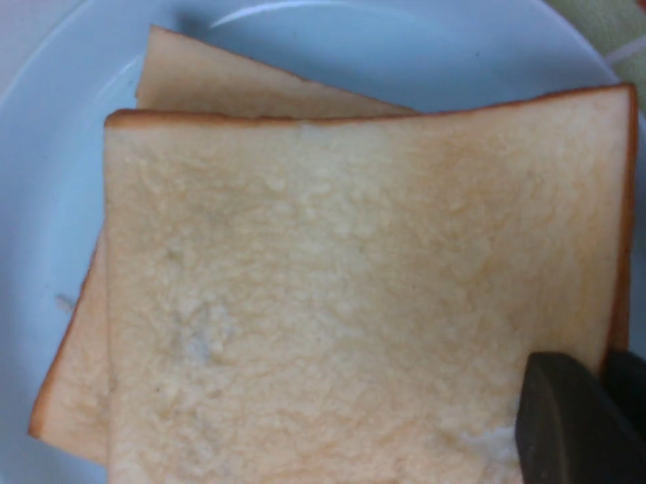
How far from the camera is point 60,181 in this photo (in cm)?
17.8

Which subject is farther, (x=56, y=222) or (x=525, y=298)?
(x=56, y=222)

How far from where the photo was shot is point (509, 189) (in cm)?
11.8

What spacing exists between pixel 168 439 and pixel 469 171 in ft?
0.281

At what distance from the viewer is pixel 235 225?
130 mm

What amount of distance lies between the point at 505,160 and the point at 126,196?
0.079 m

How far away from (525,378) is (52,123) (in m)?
0.140

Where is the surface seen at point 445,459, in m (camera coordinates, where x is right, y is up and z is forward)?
(0.024, -0.043, 0.120)

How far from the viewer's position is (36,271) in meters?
0.179

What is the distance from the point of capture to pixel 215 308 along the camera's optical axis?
13.1 cm

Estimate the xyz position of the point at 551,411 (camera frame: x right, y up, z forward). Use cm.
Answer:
(3.7, -2.7, 9.7)

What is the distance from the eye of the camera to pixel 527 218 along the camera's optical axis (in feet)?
0.384

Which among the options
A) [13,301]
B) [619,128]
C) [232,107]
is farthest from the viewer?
[13,301]

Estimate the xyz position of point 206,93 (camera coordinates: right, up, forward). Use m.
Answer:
(-0.029, 0.037, 0.154)

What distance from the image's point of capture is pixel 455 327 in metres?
0.120

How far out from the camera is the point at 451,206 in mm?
121

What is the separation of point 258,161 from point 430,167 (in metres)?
0.036

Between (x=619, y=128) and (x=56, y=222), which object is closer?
(x=619, y=128)

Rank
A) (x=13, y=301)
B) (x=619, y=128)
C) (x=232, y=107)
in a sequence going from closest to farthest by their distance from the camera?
(x=619, y=128) → (x=232, y=107) → (x=13, y=301)

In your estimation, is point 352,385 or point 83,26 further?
point 83,26

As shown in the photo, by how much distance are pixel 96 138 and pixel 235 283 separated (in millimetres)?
76

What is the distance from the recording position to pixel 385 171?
125mm
